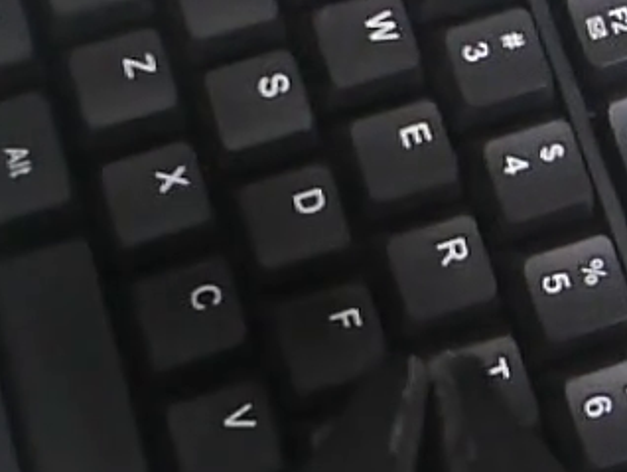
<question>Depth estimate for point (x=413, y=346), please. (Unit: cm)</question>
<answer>About 14.7 cm.</answer>
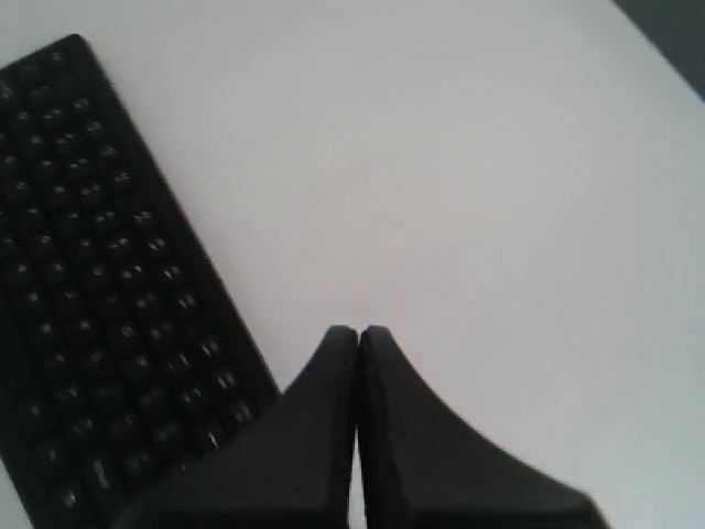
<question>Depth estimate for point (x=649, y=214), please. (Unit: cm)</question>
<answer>About 35.7 cm.</answer>
